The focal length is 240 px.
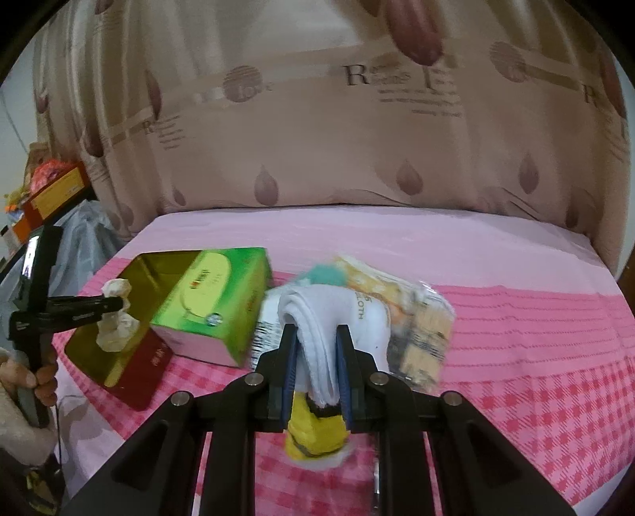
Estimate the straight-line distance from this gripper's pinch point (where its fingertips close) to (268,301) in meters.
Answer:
0.12

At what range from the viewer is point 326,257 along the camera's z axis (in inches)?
13.95

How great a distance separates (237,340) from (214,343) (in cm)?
2.6

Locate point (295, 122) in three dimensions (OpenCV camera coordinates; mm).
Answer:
(-37, -266, 386)

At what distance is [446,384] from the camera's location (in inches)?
7.23

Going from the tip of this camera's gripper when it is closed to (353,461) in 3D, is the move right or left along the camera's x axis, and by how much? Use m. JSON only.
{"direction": "right", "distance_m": 0.028}

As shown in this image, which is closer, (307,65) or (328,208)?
(307,65)

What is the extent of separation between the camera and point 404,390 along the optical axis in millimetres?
69

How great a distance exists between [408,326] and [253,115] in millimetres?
440

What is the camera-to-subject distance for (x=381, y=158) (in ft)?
1.27

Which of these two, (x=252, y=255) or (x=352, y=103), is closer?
(x=252, y=255)

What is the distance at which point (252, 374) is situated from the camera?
3.14 inches

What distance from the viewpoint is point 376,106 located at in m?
0.33

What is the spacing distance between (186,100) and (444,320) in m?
0.60

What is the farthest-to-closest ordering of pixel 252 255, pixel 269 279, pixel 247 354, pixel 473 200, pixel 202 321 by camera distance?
1. pixel 473 200
2. pixel 269 279
3. pixel 252 255
4. pixel 247 354
5. pixel 202 321

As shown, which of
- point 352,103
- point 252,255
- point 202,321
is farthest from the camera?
point 352,103

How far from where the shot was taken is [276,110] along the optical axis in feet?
1.24

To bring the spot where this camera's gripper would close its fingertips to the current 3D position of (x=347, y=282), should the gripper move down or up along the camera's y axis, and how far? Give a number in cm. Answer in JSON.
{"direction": "up", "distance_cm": 2.3}

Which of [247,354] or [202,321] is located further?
[247,354]

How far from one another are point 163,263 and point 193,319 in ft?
0.73

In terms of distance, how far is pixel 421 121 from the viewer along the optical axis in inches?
11.68

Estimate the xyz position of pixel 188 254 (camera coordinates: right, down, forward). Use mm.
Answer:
(-193, -23, 333)

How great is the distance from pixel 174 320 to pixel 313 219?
0.31 meters

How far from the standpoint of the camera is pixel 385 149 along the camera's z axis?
372mm

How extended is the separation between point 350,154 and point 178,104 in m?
0.39

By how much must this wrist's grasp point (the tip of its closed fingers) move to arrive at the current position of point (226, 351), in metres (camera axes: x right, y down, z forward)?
(-0.084, 0.039, 0.076)

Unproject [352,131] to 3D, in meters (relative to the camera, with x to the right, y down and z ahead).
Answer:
(0.063, -0.238, 0.373)
